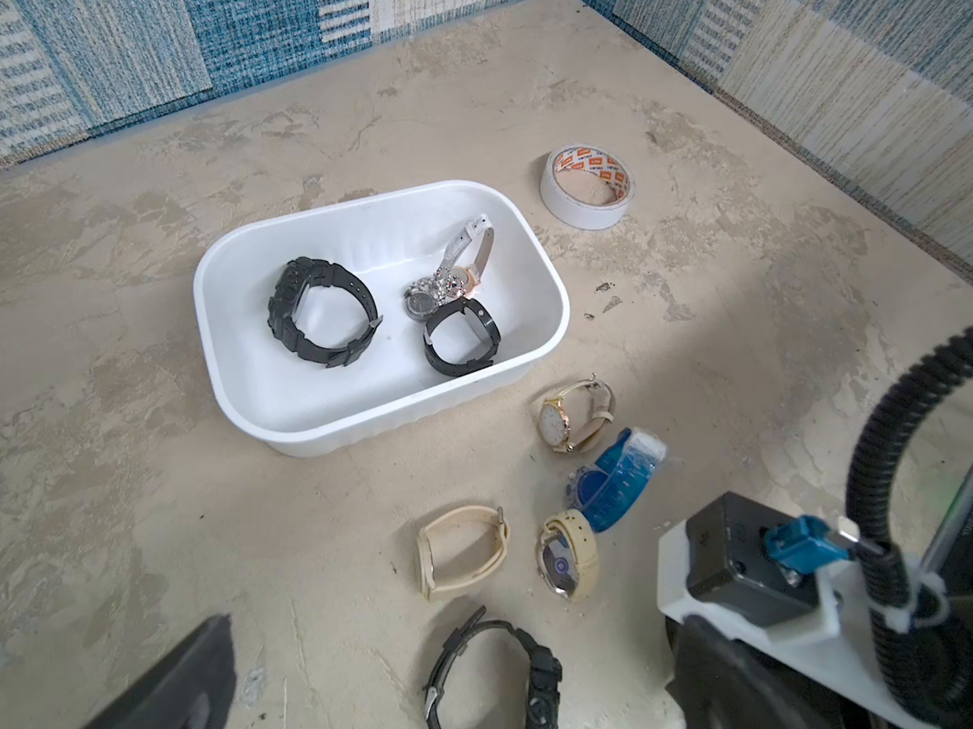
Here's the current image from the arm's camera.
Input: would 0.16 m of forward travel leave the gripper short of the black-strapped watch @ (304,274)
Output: yes
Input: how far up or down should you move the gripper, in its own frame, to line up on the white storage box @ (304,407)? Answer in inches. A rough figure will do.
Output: down: 3 in
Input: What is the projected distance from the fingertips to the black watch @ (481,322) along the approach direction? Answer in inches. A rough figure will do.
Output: 11 in
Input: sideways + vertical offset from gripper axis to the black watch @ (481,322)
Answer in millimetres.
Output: right: 19 mm, down: 38 mm
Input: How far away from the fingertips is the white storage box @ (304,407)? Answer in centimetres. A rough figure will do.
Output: 26 cm
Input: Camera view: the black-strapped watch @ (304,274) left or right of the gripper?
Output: left
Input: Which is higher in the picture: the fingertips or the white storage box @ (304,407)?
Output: the white storage box @ (304,407)
